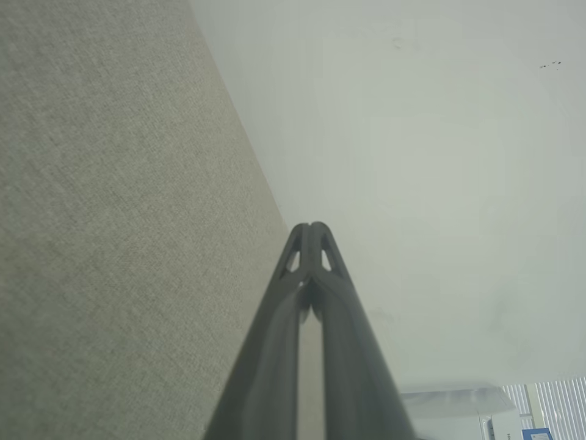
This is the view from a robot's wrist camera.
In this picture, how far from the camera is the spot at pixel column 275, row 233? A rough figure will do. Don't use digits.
forty-one centimetres
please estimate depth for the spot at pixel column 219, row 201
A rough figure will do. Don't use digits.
twenty-nine centimetres
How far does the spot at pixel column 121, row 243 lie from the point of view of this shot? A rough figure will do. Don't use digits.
nineteen centimetres
